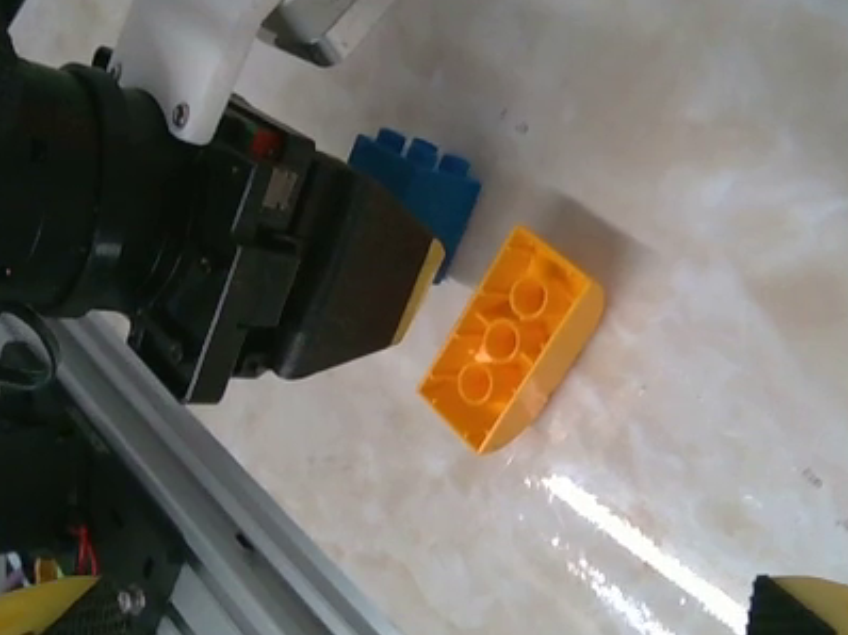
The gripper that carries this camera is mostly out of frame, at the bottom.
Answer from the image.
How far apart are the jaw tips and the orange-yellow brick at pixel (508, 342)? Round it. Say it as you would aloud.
seven inches
